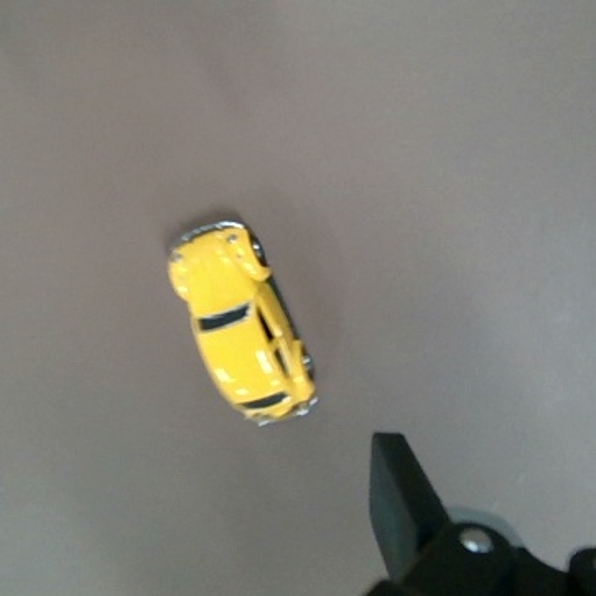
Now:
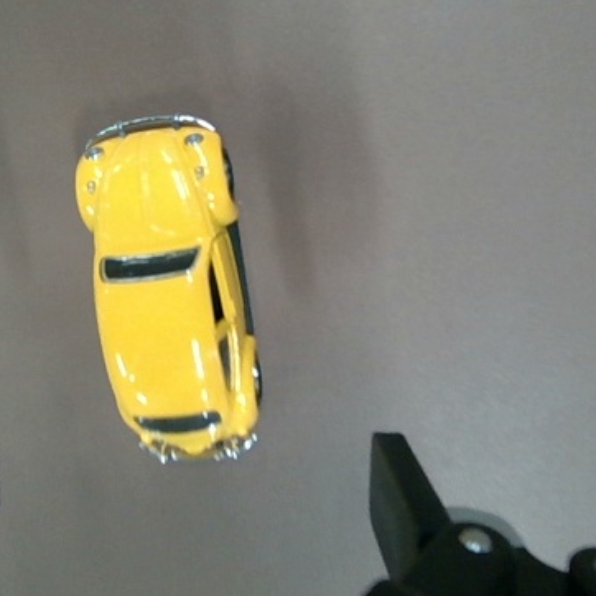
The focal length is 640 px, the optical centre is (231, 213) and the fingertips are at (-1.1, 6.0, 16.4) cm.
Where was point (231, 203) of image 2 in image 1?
[263, 268]
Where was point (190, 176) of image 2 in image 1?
[234, 260]
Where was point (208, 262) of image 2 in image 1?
[256, 308]
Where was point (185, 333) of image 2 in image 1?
[252, 352]
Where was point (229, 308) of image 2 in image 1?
[276, 330]
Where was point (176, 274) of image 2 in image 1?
[240, 320]
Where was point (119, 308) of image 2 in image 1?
[212, 344]
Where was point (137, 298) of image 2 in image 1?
[221, 337]
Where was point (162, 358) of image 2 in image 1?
[242, 368]
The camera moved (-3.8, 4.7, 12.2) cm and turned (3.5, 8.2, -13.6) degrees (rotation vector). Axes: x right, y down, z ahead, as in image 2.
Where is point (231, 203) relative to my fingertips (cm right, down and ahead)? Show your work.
Match in image 1: (263, 268)
Lens distortion: small
Corrected for the turn = (263, 268) rotated by (-3.5, -8.2, 13.6) degrees = (153, 303)
Shift in y = 303 - 203 = 100 px
Pixels from centre = 303 - 213 = 90 px
Depth = (focal length * move down - pixels from centre * move ahead) / shift = (640 * 4.7 - 90 * 12.2) / 100 = (3008 - 1098) / 100 = 1910 / 100 = 19.1 cm
Right of the camera = (x - centre x) * depth / focal length = (231 - 231) * 19.1 / 640 = 0.0 cm
Down from the camera = (y - centre y) * depth / focal length = (203 - 213) * 19.1 / 640 = -0.3 cm
Offset = (right, down, depth) - fingertips = (0.0, -0.3, 19.1) - (-1.1, 6.0, 16.4) = (1.1, -6.3, 2.7) cm
Is that point where the fingertips would close? no
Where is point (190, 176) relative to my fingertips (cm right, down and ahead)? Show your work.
Match in image 1: (234, 260)
Lens distortion: small
Corrected for the turn = (234, 260) rotated by (-3.5, -8.2, 13.6) degrees = (126, 288)
Shift in y = 288 - 176 = 112 px
Pixels from centre = 288 - 213 = 75 px
Depth = (focal length * move down - pixels from centre * move ahead) / shift = (640 * 4.7 - 75 * 12.2) / 112 = (3008 - 915) / 112 = 2093 / 112 = 18.7 cm
Right of the camera = (x - centre x) * depth / focal length = (190 - 231) * 18.7 / 640 = -1.2 cm
Down from the camera = (y - centre y) * depth / focal length = (176 - 213) * 18.7 / 640 = -1.1 cm
Offset = (right, down, depth) - fingertips = (-1.2, -1.1, 18.7) - (-1.1, 6.0, 16.4) = (-0.1, -7.1, 2.3) cm
Is that point where the fingertips would close? no
